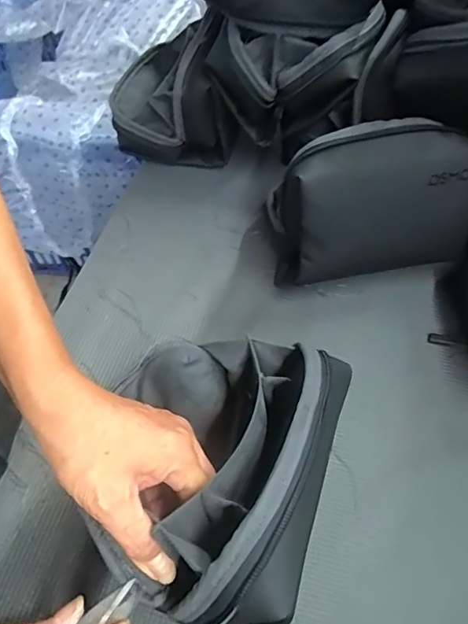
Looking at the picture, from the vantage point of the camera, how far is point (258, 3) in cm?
40.7

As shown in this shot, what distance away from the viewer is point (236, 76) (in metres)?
0.454

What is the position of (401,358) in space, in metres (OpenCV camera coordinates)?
(0.150, 0.042, 0.422)

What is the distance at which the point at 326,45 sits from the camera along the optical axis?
1.358 ft

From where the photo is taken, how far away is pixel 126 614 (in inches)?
9.34

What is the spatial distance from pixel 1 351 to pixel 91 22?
1591 millimetres

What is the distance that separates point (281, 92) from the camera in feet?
1.490

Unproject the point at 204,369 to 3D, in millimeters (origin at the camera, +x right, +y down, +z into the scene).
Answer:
(-20, 39, 326)

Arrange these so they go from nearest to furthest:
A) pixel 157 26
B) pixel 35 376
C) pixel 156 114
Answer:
pixel 35 376 < pixel 156 114 < pixel 157 26

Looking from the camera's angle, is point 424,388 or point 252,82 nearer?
point 424,388

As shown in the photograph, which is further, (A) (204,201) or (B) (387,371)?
(A) (204,201)

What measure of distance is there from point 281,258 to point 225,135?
0.523 feet

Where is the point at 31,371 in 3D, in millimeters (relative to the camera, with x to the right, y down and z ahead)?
(-102, 30, 241)

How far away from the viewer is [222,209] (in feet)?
1.685

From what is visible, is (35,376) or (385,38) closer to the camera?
(35,376)

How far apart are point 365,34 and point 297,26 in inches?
2.59

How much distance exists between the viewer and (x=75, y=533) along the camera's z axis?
34.2cm

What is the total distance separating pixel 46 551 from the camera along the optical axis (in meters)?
0.334

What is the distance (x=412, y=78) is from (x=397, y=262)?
0.154 m

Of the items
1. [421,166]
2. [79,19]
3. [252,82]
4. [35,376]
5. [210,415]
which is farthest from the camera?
[79,19]

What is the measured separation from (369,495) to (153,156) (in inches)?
16.26

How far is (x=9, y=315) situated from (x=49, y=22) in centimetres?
168.1

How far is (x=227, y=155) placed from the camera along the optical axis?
52.9 centimetres
